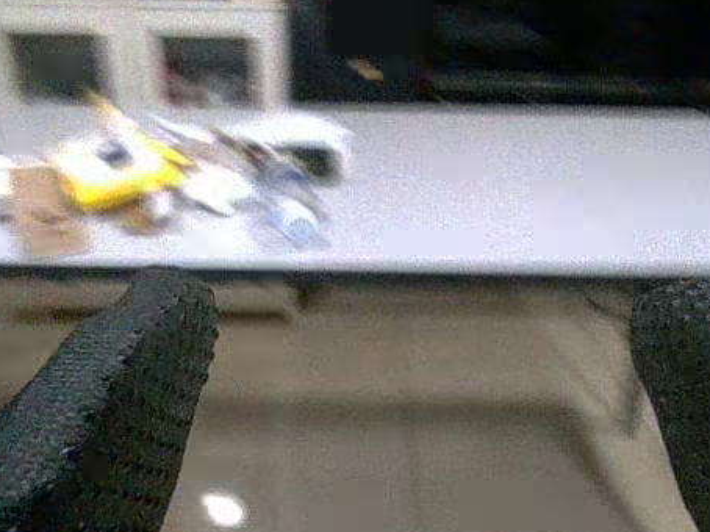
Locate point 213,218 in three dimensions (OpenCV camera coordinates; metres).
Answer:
(-0.144, -0.050, 0.650)

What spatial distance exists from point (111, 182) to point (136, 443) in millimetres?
638

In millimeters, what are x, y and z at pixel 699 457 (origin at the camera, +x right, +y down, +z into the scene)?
(47, 26, 85)

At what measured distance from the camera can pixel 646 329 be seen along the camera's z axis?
0.325 feet

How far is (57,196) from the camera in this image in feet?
2.12

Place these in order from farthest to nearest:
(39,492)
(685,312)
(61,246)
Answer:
(61,246) → (685,312) → (39,492)

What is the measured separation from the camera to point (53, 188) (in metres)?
0.65

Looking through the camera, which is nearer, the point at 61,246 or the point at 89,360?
the point at 89,360

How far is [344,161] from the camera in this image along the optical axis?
0.76 metres

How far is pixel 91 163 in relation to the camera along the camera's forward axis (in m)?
0.73

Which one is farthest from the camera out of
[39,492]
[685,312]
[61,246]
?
[61,246]

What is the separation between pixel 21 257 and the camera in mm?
568

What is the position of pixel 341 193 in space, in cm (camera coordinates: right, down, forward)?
(-1.5, -8.4, 72.0)

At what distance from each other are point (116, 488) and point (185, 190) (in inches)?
24.26

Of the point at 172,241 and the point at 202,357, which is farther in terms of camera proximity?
the point at 172,241

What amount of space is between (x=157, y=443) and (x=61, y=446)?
0.70 inches

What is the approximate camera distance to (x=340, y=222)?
637 millimetres

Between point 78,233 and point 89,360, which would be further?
point 78,233

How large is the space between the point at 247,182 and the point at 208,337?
0.58 metres

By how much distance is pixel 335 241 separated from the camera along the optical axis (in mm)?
598

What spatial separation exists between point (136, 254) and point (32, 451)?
0.54m

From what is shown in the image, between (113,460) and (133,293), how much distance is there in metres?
0.03

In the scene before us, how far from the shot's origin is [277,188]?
2.048ft
